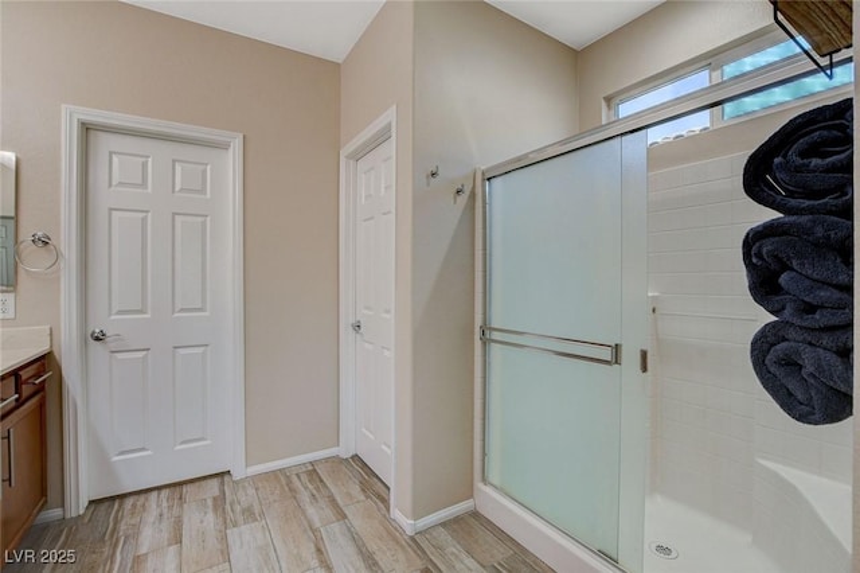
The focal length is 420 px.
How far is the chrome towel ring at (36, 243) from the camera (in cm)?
197.9
